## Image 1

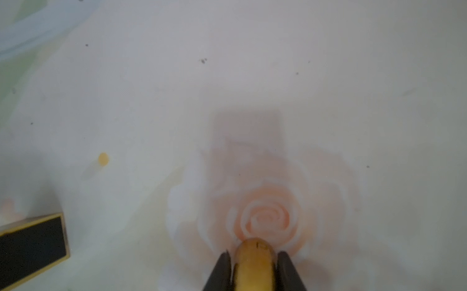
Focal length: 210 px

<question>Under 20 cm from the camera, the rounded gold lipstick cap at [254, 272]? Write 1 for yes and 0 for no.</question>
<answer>1</answer>
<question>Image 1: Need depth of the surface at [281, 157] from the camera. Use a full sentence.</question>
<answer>The camera sees the surface at [281, 157] at a depth of 9.9 cm.</answer>
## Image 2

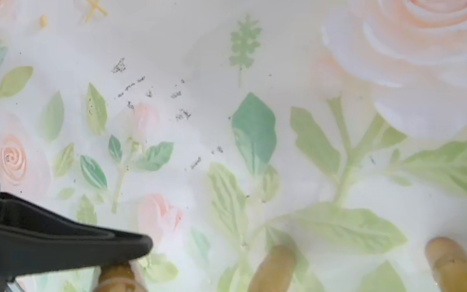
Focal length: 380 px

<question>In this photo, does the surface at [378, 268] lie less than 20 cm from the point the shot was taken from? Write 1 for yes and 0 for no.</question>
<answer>0</answer>
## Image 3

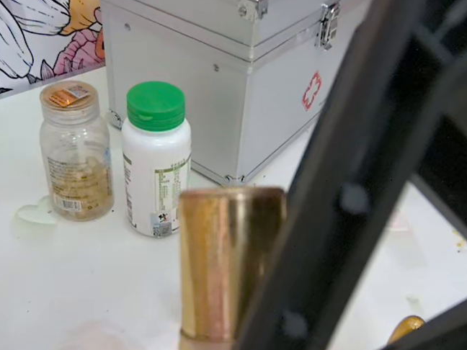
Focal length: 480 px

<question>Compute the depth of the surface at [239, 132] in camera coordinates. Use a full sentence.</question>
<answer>The camera sees the surface at [239, 132] at a depth of 40.2 cm.</answer>
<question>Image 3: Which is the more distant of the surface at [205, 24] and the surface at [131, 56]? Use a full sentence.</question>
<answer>Between the surface at [205, 24] and the surface at [131, 56], the more distant from the lens is the surface at [131, 56].</answer>
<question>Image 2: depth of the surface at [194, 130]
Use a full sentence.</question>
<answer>The distance between the camera and the surface at [194, 130] comes out to 30.3 cm.</answer>
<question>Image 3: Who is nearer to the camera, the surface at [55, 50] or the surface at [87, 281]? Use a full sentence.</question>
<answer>Comparing the surface at [55, 50] and the surface at [87, 281], the smaller distance from the camera belongs to the surface at [87, 281].</answer>
